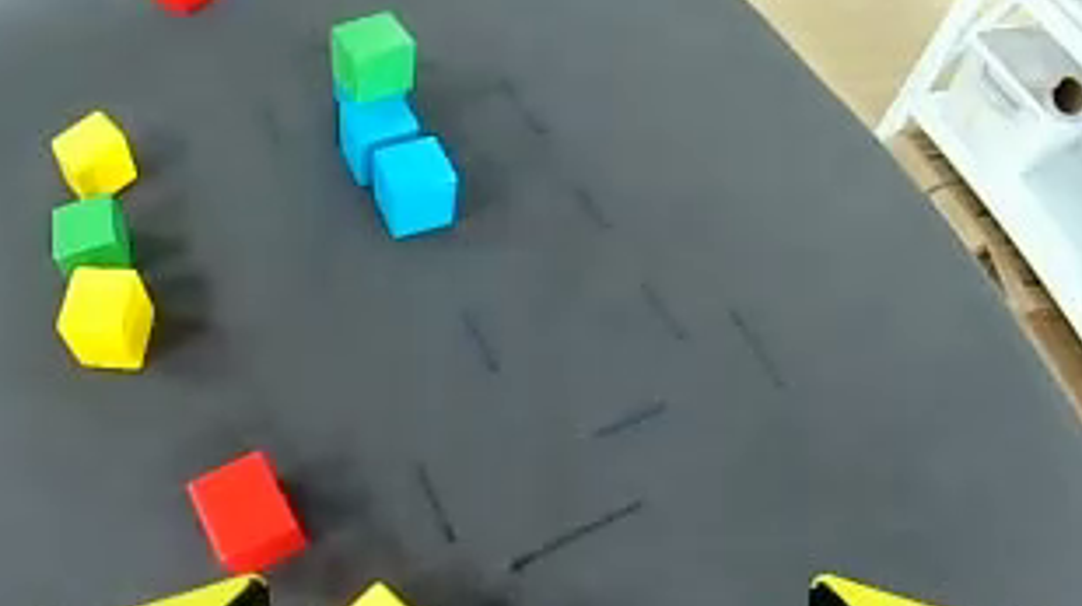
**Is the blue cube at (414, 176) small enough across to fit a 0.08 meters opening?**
yes

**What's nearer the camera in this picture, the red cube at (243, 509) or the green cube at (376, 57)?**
red cube

